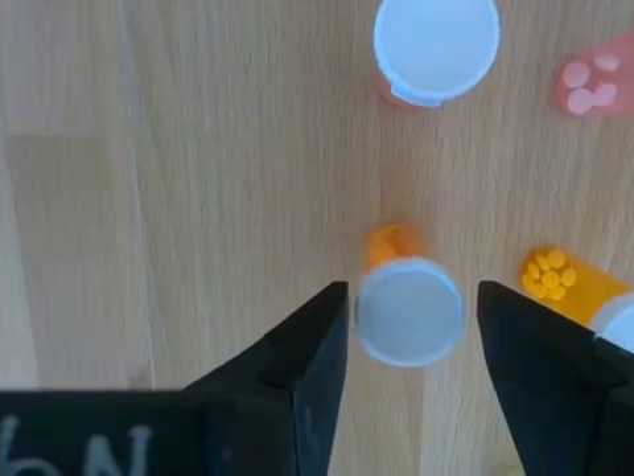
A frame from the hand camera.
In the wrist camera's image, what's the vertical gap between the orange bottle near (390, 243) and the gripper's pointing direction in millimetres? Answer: up: 1 millimetre
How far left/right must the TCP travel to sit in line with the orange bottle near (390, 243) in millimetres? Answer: left: 3 millimetres
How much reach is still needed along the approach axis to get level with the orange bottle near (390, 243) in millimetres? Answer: 42 millimetres
